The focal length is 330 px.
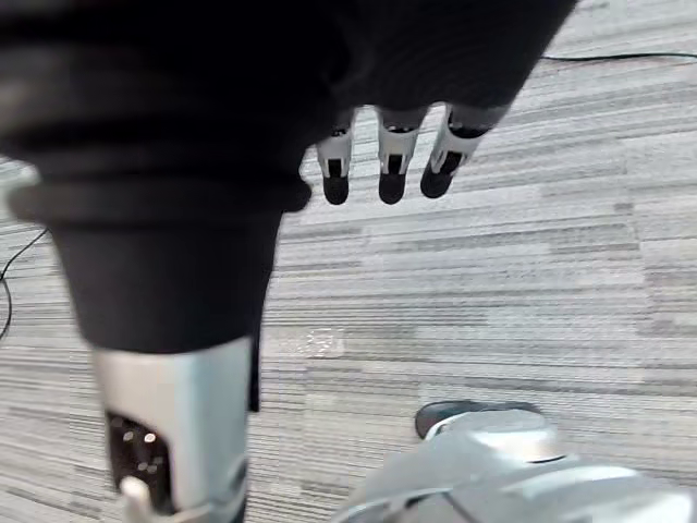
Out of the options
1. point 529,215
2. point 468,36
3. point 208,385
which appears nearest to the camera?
point 468,36

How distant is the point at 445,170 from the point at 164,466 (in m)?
0.186

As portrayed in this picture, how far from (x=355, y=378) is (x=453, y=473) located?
1.244 feet

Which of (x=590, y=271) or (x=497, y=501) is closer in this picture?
(x=497, y=501)

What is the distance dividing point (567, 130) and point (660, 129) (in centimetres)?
14.9

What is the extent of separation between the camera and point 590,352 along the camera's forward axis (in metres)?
0.524

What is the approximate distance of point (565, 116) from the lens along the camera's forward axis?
2.098 ft

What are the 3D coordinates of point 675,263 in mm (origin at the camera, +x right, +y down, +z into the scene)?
(543, -19, 520)

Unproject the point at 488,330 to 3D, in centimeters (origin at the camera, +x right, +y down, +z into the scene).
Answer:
(26.4, 10.0, 58.1)

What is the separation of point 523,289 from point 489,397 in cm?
19.7

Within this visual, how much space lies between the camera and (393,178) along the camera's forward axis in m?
0.210

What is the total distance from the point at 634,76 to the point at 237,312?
892mm

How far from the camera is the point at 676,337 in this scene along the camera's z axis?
494 millimetres

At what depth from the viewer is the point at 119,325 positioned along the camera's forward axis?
0.262 ft

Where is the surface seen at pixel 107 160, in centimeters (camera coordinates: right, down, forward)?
(-4.6, -2.2, 6.4)

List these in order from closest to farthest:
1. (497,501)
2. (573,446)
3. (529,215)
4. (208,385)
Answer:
(208,385), (497,501), (573,446), (529,215)

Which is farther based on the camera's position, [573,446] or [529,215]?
[529,215]

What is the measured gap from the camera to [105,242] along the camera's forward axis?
70 mm

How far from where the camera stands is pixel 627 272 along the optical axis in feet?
1.765

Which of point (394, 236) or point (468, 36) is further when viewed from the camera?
point (394, 236)

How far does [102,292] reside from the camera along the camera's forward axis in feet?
0.251

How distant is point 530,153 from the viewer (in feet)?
2.105

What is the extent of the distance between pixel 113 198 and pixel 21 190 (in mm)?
27
